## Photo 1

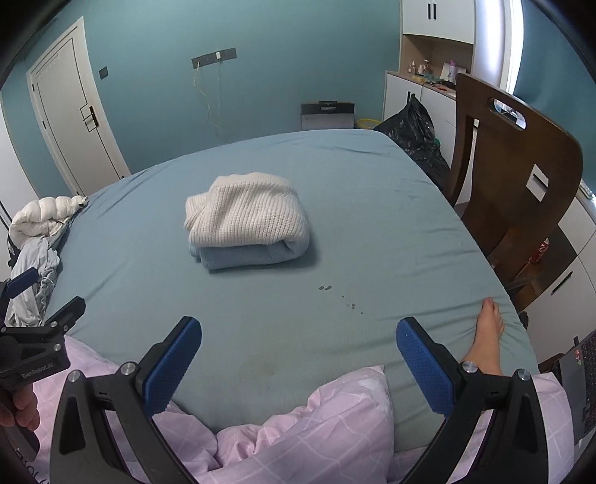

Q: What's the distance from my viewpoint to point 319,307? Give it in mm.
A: 503 mm.
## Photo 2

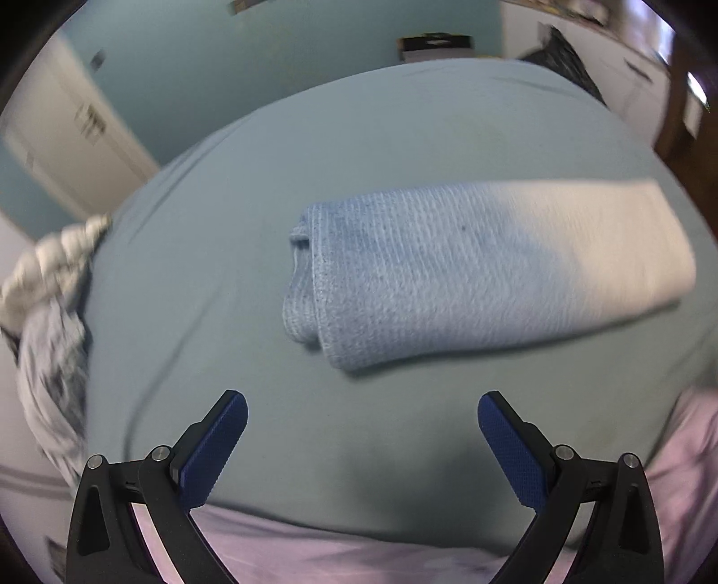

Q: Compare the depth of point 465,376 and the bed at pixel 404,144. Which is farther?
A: The bed at pixel 404,144.
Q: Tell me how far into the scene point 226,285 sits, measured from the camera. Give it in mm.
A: 335 mm.
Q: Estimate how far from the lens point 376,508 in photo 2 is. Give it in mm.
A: 204 mm.
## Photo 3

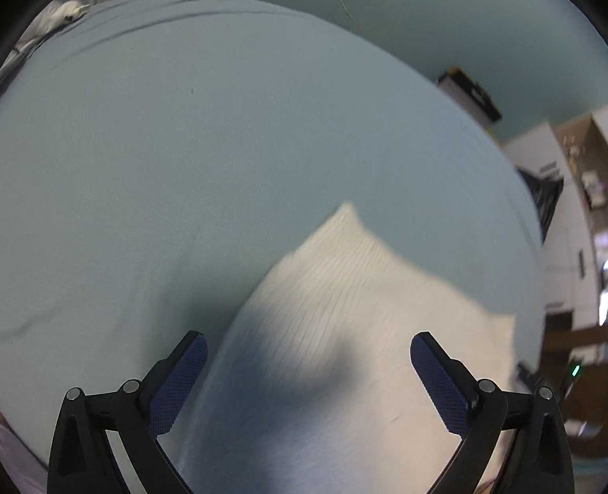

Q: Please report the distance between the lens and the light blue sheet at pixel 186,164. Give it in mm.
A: 189 mm.
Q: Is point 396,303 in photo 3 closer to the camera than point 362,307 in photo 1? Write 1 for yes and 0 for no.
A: 1
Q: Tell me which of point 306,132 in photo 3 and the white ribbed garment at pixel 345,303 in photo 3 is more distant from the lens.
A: Point 306,132 in photo 3.
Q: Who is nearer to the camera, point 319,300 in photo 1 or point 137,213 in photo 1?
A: Point 319,300 in photo 1.
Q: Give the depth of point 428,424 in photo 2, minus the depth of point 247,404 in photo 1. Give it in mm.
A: -138 mm.
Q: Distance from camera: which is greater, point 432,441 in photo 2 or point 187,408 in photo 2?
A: Point 187,408 in photo 2.
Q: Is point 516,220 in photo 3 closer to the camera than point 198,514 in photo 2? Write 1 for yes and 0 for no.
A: 0
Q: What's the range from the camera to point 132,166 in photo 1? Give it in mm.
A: 1490 mm.
